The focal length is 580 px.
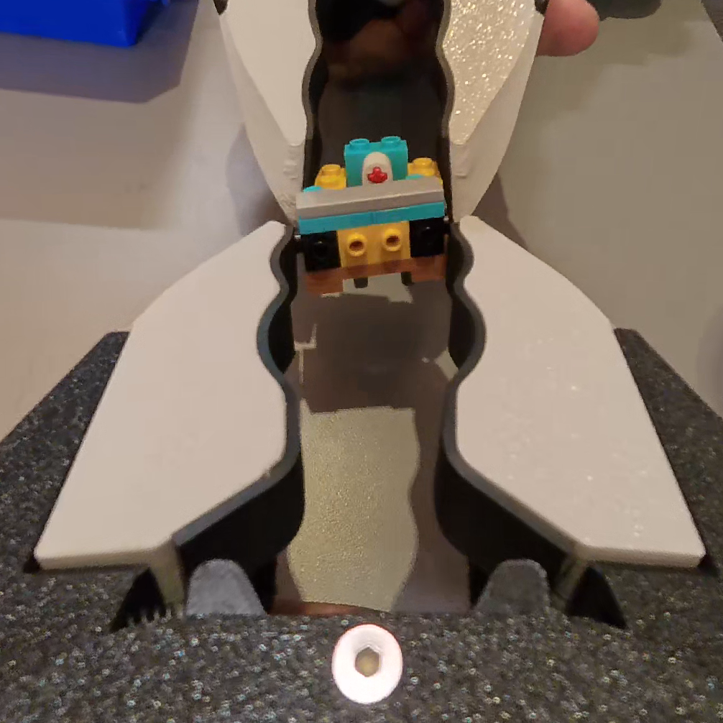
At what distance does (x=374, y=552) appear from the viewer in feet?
0.533

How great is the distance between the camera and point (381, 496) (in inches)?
6.62

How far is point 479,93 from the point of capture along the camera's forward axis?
0.131 m

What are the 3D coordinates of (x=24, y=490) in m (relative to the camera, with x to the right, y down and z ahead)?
(-0.040, 0.014, 0.073)

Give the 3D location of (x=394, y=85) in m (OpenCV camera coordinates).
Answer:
(0.015, -0.123, 0.239)

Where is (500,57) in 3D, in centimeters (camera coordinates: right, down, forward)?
(3.4, -7.4, 13.0)

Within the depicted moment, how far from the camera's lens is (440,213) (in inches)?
4.94

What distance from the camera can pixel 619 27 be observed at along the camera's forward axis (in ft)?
0.930

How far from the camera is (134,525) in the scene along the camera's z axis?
0.069 meters

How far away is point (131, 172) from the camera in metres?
0.201

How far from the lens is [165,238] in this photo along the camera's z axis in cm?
19.2

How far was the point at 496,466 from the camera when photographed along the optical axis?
0.074 metres

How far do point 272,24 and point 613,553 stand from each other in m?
0.133
